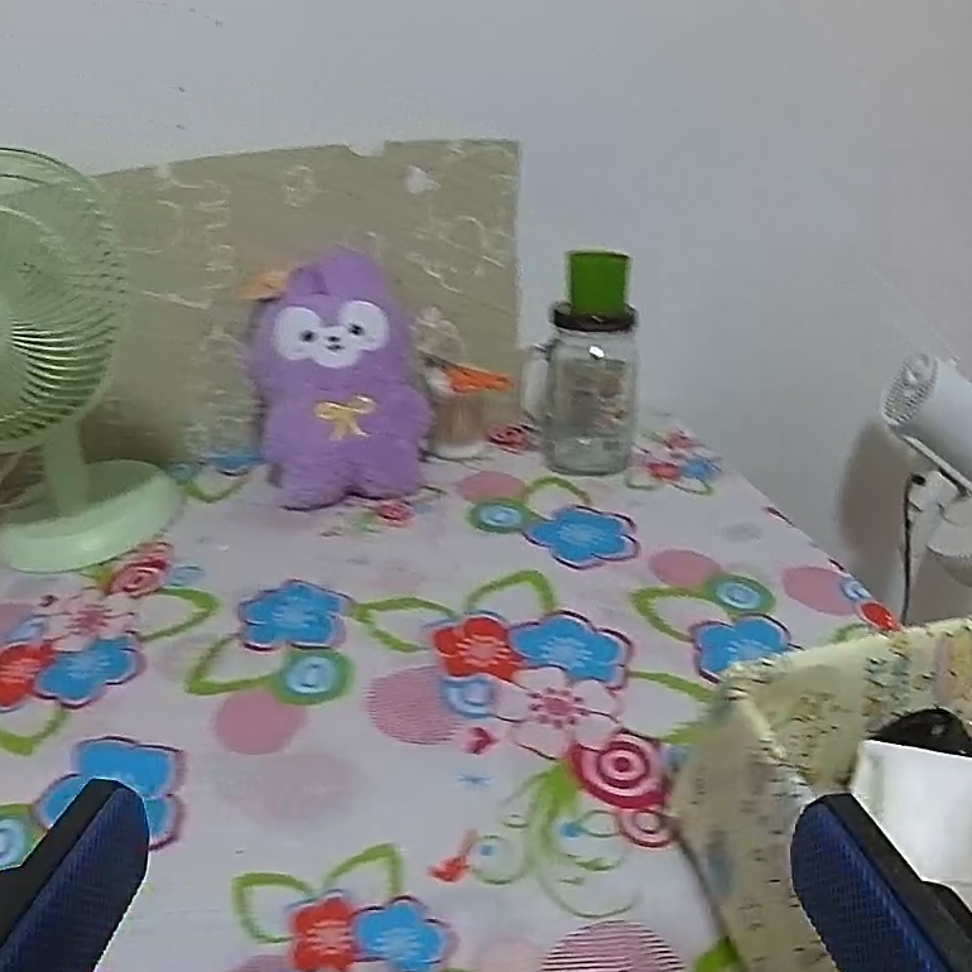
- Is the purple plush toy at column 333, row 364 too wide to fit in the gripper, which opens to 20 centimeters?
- No.
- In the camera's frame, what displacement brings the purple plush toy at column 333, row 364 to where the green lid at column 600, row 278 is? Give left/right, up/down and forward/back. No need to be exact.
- Right: 21 centimeters, up: 7 centimeters and back: 1 centimeter.
